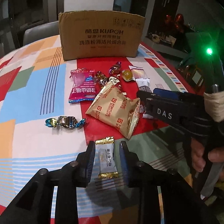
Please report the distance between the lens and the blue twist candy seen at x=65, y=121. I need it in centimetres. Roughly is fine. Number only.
14
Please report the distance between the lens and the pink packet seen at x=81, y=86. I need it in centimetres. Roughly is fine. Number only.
18
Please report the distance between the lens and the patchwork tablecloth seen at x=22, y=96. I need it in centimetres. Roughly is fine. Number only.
18
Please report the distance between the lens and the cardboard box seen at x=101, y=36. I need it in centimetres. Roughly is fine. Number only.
24
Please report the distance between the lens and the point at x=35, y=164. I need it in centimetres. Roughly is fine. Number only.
12
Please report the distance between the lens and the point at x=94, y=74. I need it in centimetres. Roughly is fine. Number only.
21
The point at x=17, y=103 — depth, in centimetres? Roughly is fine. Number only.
17
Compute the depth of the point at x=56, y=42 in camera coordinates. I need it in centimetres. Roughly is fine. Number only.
38
